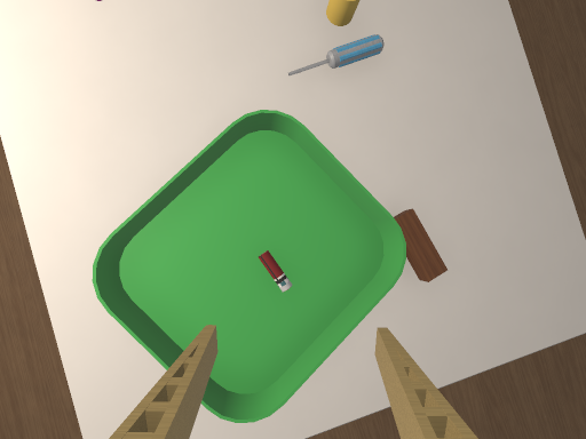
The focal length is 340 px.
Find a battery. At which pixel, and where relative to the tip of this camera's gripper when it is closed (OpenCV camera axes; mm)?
[275, 271], offset (-22, 11, 252)

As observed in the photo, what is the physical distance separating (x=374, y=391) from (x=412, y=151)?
0.30 meters

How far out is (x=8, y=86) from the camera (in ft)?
1.26

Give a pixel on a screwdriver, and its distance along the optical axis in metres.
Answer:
[349, 53], 0.409 metres

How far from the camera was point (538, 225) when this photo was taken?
1.460 feet

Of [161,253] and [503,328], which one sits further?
[503,328]

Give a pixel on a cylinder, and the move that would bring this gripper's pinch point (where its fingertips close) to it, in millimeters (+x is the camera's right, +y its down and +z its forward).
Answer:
(341, 12), offset (57, -298, 271)

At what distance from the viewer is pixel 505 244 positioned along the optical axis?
43.8 cm

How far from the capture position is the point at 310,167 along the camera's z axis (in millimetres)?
414

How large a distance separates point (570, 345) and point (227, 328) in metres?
1.47

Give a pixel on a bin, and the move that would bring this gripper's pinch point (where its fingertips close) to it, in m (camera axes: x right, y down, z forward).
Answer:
[223,276], offset (-0.082, 0.018, 0.259)

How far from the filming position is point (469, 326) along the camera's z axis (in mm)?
426

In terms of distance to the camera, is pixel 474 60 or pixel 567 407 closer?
pixel 474 60

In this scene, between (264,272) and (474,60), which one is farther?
(474,60)

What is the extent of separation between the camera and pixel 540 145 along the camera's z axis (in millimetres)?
453

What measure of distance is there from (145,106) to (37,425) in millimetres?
1198

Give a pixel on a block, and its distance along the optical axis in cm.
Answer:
[420,247], 40.2 cm

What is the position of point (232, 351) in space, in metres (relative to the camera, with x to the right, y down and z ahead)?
(-0.069, 0.153, 0.390)

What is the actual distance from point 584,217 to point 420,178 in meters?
1.31

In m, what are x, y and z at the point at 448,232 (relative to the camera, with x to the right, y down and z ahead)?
(0.198, 0.017, 0.431)

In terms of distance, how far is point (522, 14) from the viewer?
133.6 centimetres

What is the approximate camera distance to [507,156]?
44.7 centimetres
